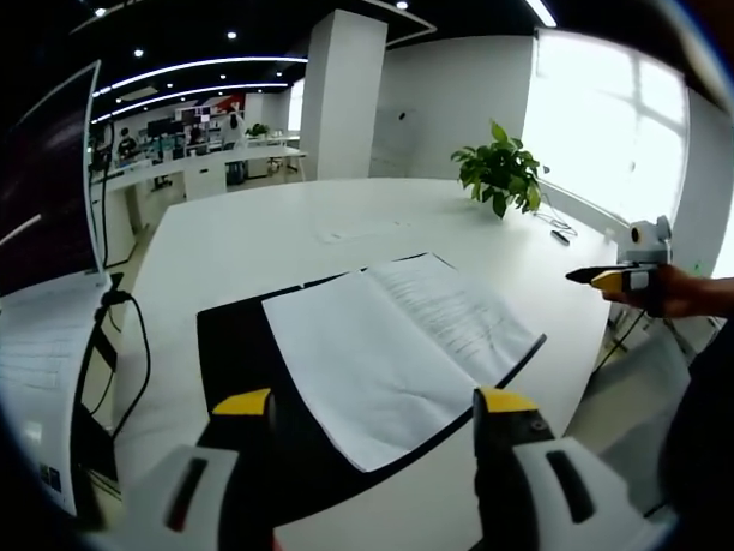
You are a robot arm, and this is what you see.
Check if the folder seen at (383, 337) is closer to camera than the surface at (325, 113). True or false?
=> True.
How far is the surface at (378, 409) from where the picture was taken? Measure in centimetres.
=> The camera sees the surface at (378, 409) at a depth of 24.4 cm.
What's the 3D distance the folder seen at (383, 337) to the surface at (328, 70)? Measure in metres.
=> A string stretched from the folder seen at (383, 337) to the surface at (328, 70) would measure 2.913 m.
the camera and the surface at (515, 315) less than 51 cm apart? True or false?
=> True.
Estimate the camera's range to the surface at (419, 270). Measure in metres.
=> The estimated depth of the surface at (419, 270) from the camera is 0.485 m.
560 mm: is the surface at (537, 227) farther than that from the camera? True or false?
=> True.
